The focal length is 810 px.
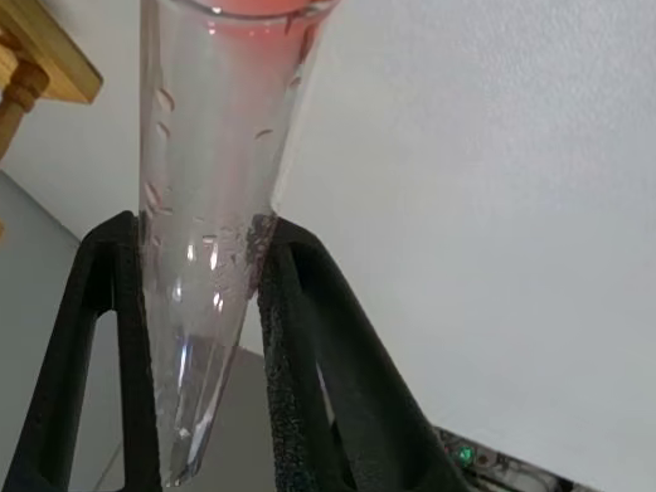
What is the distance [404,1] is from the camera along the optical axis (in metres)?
0.223

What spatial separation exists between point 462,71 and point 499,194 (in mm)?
63

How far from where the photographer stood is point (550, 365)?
1.338 ft

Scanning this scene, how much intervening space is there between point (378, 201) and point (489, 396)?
210 mm

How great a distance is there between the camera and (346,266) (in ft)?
1.364

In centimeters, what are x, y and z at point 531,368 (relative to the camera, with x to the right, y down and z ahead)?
(9.5, 5.9, 42.4)

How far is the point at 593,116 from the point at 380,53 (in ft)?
0.193

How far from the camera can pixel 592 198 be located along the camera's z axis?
26.9 cm

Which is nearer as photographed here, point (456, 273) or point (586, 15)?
point (586, 15)

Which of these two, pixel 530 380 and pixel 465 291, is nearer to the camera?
pixel 465 291

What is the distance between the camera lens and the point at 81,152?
0.452 metres

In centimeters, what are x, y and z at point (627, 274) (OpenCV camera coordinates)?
(9.7, 1.0, 30.1)

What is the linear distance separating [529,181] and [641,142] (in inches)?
1.73

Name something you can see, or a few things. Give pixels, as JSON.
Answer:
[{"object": "red tube", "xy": [219, 139]}]

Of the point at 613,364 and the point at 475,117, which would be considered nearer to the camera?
the point at 475,117

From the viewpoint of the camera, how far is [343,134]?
0.980ft

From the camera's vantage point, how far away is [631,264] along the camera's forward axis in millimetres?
294

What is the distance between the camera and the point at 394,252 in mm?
374
